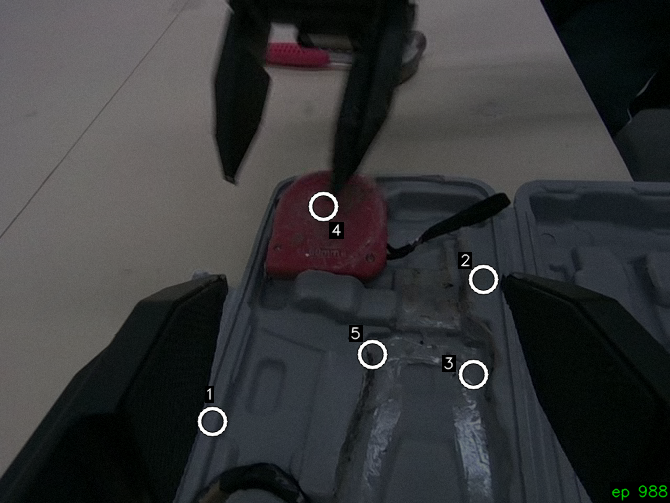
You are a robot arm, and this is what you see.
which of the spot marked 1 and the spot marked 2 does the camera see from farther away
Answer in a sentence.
As for the spot marked 1 and the spot marked 2, the farther away is the spot marked 2.
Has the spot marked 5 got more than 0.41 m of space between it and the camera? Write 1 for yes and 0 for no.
0
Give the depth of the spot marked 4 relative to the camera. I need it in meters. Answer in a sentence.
Looking through the camera, the spot marked 4 is about 0.221 m away.
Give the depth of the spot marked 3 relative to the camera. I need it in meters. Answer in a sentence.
The estimated depth of the spot marked 3 from the camera is 0.168 m.
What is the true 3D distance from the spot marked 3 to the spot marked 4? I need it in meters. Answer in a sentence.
The real-world distance between the spot marked 3 and the spot marked 4 is approximately 0.111 m.
